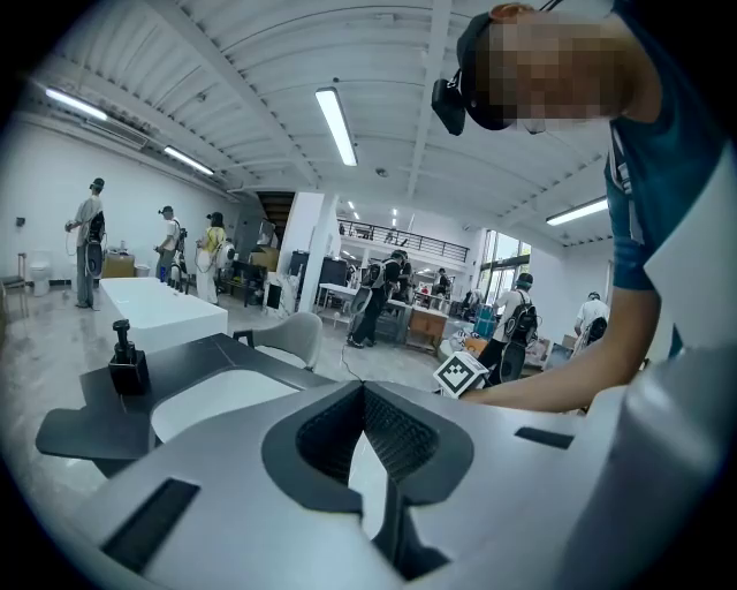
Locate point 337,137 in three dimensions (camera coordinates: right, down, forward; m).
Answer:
(-0.332, -1.837, 1.603)

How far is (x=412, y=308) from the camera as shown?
3.146 metres

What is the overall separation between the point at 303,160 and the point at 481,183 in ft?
10.003

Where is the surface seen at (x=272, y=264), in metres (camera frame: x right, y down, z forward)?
(-2.198, -0.714, 3.741)

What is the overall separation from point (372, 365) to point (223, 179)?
211.49 inches

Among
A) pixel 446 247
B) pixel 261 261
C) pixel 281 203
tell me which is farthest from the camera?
pixel 446 247

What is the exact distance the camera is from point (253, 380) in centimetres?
41.1

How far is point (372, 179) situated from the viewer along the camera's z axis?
9.789 feet

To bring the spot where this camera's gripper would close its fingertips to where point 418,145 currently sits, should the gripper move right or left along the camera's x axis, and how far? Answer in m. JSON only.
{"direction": "right", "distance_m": 0.620}

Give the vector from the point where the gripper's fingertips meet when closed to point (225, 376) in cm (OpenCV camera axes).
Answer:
(-39.2, 16.8, 26.0)

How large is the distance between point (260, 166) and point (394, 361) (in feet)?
15.425

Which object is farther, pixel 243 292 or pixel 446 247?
pixel 446 247

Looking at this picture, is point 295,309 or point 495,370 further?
point 295,309

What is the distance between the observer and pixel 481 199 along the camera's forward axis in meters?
2.631

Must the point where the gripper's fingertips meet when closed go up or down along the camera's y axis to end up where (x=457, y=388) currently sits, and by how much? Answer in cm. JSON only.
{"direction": "down", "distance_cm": 11.9}

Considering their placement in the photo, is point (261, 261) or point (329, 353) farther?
point (261, 261)

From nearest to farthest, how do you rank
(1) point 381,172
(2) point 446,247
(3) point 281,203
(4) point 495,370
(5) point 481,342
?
(4) point 495,370
(1) point 381,172
(5) point 481,342
(3) point 281,203
(2) point 446,247

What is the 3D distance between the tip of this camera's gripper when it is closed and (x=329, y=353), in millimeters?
2358

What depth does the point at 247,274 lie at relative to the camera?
11.288 feet

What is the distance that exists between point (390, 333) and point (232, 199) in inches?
219.73

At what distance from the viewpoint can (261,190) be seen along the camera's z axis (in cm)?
363.7

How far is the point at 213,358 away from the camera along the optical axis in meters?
0.397

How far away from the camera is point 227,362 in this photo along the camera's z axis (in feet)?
1.349

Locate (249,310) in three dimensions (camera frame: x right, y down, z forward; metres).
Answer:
(-2.349, 0.313, 3.097)

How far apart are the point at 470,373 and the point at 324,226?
3.611 meters

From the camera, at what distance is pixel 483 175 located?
2003mm

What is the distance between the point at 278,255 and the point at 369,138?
3.144 m
